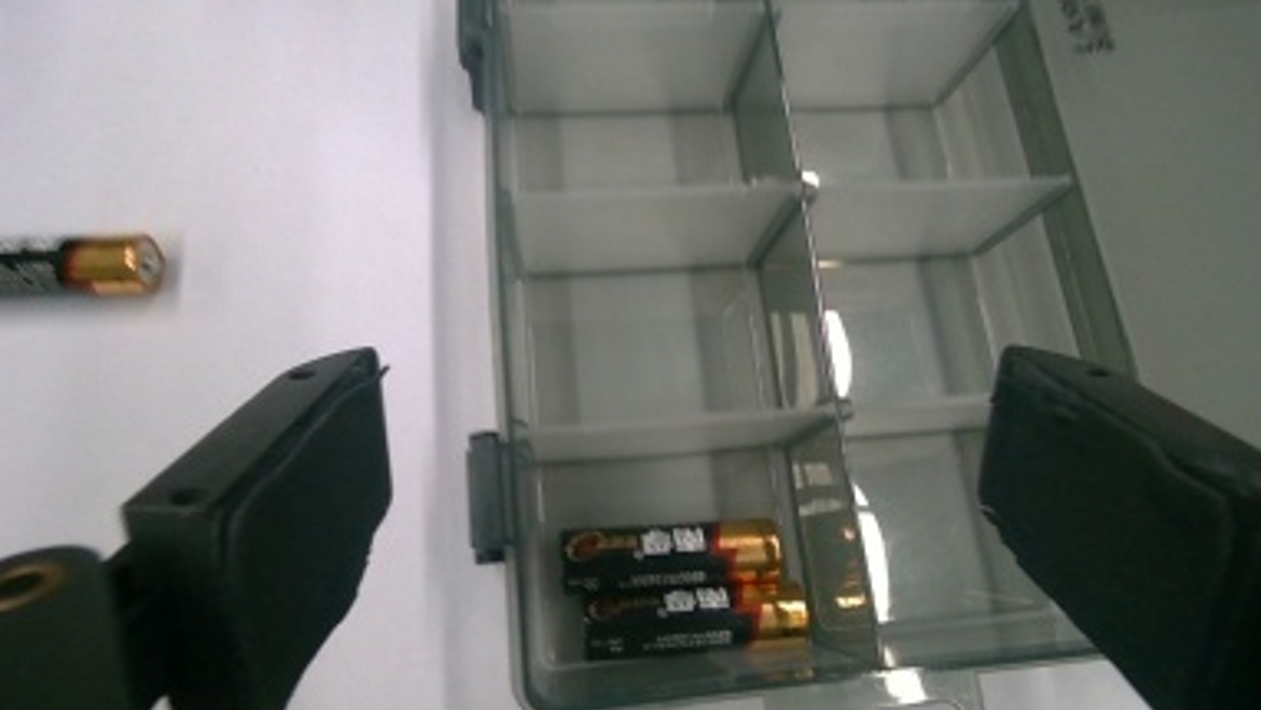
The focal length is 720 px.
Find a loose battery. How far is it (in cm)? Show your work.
Pixel: (47, 265)
Edges: (42, 240), (43, 296)
Apparent size = √((43 - 42)² + (296 - 240)²) = 56 px
Physical size ≈ 1.3 cm
Distance from the camera = focal length × physical size / apparent size = 720 × 1.3 / 56 = 16.7 cm
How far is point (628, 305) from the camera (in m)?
0.185
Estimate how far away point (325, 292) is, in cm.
18.1
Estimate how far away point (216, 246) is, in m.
0.182
